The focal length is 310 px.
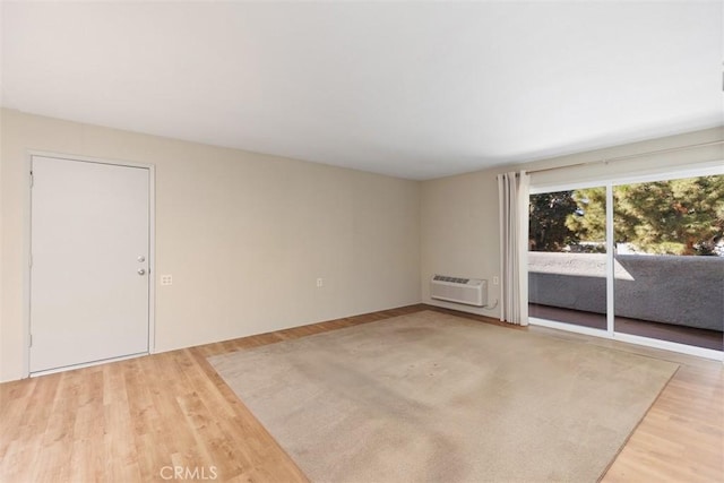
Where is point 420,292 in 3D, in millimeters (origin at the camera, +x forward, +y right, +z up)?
(6270, 1160, -1013)

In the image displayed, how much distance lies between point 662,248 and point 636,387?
1.90 m

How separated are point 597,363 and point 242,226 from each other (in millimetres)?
4291

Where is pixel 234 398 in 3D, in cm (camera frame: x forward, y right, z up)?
(251, -101, -125)

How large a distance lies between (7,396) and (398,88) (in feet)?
12.9

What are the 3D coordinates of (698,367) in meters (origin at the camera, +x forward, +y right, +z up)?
(3.09, 3.30, -1.23)

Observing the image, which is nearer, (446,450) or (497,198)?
(446,450)

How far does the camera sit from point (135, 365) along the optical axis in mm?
3146

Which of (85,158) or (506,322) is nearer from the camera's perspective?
(85,158)

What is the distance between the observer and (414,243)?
6.19 m

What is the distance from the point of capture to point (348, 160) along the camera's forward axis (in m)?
4.64

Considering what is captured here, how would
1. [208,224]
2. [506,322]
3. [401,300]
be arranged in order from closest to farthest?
[208,224]
[506,322]
[401,300]

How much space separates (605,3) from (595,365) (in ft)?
10.1

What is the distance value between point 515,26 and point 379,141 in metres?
2.12

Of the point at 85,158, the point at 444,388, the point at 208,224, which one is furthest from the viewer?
the point at 208,224

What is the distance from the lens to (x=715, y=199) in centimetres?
336

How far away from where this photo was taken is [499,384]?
9.04 feet

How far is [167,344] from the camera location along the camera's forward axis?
355cm

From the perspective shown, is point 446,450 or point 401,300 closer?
point 446,450

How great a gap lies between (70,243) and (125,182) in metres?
0.78

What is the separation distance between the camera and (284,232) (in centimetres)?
449

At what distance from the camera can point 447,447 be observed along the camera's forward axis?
1915 millimetres

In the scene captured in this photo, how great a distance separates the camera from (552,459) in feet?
5.93
